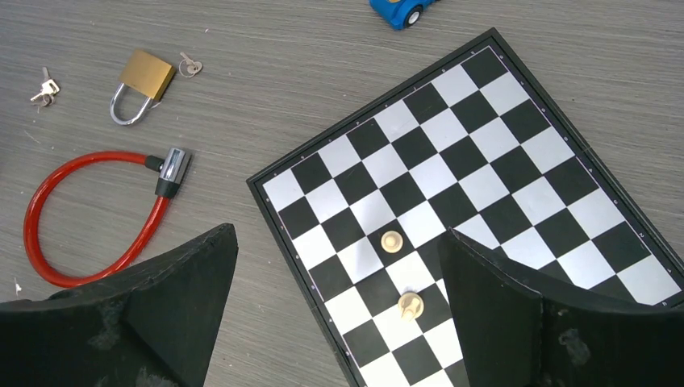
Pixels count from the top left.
Query: With columns numbered from the left edge, is the column shift that would bring the black-and-white chessboard at (461, 155) to the centre positive or negative?
A. negative
B. positive
Result: A.
Query: As a diptych made by cutting this image in two, which panel shows the small silver key at (48, 88), left or right?
A. right
B. left
Result: B.
